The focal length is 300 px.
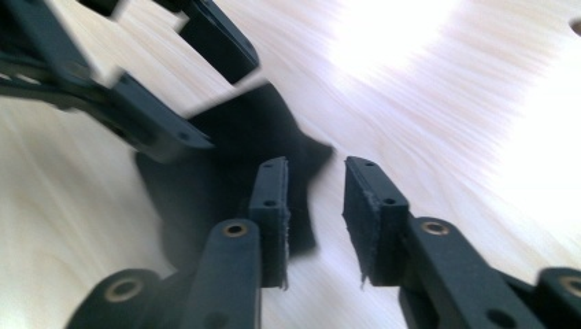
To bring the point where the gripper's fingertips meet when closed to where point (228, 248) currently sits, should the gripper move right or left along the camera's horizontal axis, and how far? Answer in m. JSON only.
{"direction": "left", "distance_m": 0.021}

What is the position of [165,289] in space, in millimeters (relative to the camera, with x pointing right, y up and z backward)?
(-23, -23, -55)

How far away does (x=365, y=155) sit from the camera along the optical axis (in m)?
0.184

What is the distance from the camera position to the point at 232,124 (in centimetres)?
19.5

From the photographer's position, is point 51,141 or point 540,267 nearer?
point 540,267

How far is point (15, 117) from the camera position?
20.1 cm

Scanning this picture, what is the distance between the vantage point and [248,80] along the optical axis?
0.743 ft

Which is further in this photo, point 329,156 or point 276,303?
point 329,156

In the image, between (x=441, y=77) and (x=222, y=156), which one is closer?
(x=222, y=156)

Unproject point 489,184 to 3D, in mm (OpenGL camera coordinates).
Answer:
(116, -12, -171)

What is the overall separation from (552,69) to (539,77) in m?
0.019

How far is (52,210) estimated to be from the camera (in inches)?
6.25

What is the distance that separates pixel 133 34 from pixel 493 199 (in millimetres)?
302

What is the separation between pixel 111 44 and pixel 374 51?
22.5 cm

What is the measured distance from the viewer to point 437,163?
0.591 ft

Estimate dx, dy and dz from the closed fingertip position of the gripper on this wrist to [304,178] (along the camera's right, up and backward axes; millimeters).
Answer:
(0, -2, -58)

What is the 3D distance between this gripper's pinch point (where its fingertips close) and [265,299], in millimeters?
61

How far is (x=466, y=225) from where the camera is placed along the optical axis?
6.13 inches

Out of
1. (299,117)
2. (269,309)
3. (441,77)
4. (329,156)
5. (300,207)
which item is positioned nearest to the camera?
(269,309)

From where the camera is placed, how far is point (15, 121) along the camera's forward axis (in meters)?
0.198

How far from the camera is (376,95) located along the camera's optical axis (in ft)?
0.713

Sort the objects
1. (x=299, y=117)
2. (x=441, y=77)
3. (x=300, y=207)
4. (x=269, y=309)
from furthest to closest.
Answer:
(x=441, y=77)
(x=299, y=117)
(x=300, y=207)
(x=269, y=309)

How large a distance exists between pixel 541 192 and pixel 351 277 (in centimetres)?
12.4

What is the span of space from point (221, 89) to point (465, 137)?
171 mm

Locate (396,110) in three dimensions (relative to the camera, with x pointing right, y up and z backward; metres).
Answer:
(0.074, 0.038, -0.208)

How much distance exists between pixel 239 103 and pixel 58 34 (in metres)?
0.124

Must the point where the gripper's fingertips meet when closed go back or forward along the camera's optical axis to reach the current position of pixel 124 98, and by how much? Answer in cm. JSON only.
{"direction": "back", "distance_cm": 1.9}
